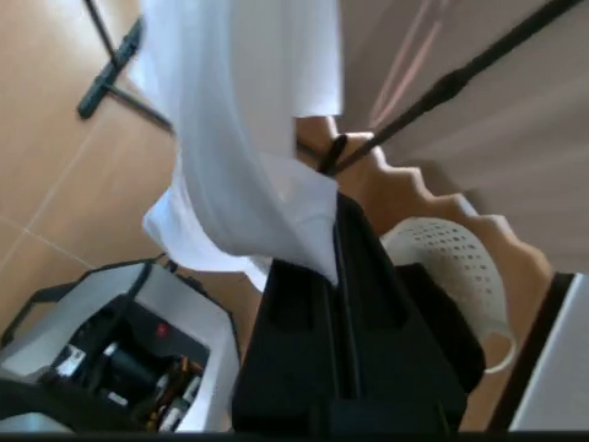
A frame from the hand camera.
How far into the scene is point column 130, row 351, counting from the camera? 101.7 cm
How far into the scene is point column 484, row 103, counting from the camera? 87.3 cm
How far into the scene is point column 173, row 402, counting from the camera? 107.4 cm
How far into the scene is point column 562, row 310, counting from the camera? 142.5 cm
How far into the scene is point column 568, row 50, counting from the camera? 64.8 cm
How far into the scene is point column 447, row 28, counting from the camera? 74.4 cm
